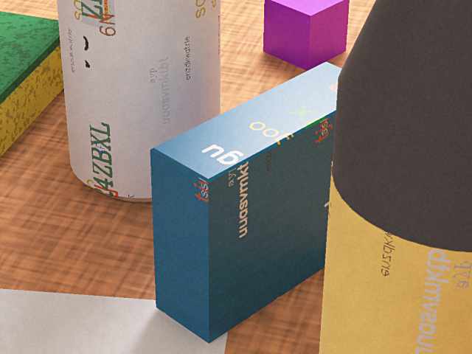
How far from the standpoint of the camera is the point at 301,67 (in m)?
0.557

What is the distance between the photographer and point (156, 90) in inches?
16.80

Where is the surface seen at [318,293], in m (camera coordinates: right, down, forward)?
(0.030, 0.042, 0.414)

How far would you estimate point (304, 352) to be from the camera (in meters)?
0.387

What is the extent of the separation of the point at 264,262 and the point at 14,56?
17.3 centimetres

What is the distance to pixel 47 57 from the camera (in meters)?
0.515

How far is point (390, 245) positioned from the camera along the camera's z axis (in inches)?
9.90

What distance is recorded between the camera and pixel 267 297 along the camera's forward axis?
0.404 metres

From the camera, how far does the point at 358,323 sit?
27.0 cm

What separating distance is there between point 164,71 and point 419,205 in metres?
0.198

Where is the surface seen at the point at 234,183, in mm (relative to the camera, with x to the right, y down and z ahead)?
(0, 2, 362)

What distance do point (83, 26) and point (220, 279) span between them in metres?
0.110

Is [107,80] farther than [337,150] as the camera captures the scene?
Yes

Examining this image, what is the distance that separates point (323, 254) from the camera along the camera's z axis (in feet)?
1.378

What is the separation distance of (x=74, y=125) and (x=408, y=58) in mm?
237

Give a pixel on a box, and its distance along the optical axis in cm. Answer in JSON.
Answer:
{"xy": [244, 204], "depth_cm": 37.1}

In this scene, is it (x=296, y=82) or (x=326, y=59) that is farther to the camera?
(x=326, y=59)

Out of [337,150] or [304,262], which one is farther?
[304,262]
